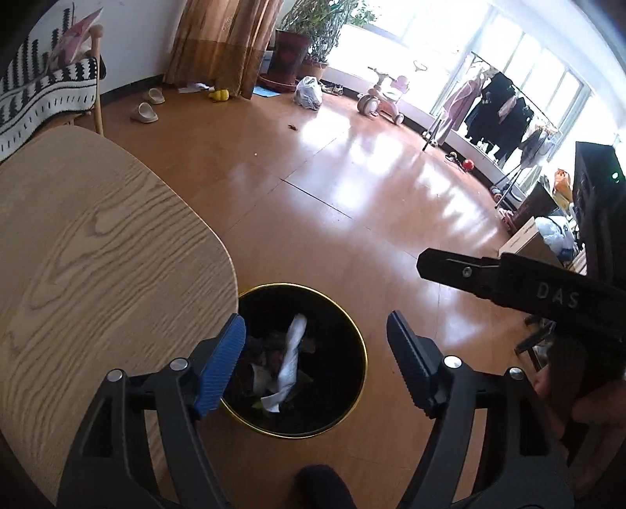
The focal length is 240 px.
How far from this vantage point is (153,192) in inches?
7.12

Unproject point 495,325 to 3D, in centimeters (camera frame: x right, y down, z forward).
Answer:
(92.2, 36.7, 92.5)

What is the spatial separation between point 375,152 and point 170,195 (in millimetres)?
1632

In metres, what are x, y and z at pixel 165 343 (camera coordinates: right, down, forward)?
(-0.091, 0.055, 0.119)

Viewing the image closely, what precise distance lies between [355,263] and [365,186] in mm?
537

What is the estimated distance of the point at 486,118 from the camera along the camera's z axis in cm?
163.1

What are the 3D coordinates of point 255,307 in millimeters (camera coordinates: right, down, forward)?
(-105, 97, 414)

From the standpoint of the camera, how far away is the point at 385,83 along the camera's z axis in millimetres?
2003

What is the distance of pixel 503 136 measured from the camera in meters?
1.572

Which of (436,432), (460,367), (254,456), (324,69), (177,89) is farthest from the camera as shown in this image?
(324,69)

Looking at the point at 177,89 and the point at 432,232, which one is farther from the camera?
the point at 177,89

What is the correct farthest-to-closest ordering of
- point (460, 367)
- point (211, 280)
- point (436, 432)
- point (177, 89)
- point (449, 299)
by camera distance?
point (177, 89), point (449, 299), point (211, 280), point (460, 367), point (436, 432)

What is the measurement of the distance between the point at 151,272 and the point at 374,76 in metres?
2.672

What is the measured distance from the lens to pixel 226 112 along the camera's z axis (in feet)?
4.132

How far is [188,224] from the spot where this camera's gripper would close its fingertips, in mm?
125

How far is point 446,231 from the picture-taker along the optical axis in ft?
4.079

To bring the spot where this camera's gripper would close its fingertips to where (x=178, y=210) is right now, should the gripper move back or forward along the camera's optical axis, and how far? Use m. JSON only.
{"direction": "forward", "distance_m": 0.049}

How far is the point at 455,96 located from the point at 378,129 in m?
0.861

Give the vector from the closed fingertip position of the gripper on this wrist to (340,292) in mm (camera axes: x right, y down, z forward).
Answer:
(81, 86, 608)

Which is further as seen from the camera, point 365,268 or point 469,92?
point 469,92

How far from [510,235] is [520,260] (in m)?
2.599

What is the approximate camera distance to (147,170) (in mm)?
193

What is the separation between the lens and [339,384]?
0.397 meters

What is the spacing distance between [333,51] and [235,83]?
1592 mm

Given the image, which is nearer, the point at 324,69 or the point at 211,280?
the point at 211,280

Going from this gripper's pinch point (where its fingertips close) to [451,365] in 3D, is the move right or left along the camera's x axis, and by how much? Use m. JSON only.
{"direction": "right", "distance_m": 0.047}

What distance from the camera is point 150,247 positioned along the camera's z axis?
0.496ft
